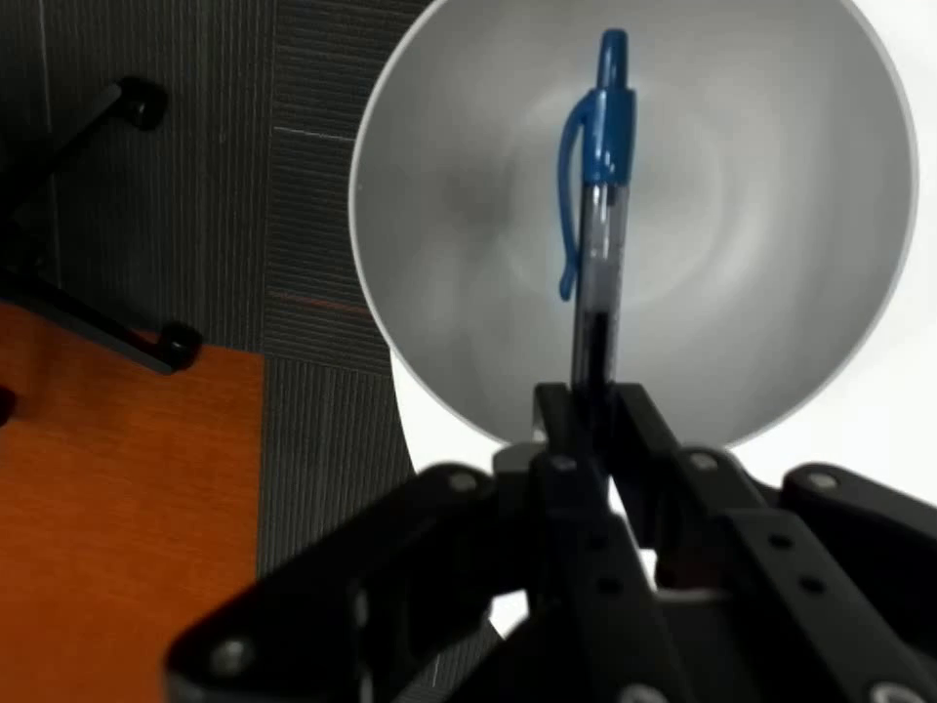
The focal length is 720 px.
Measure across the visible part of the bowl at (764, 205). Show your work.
Physical span: about 17.0 cm
Edges: (349, 223), (913, 223)
Span in the image = 913 - 349 = 564 px
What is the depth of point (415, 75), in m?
0.22
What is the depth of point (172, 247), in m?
1.09
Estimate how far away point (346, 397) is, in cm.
113.4
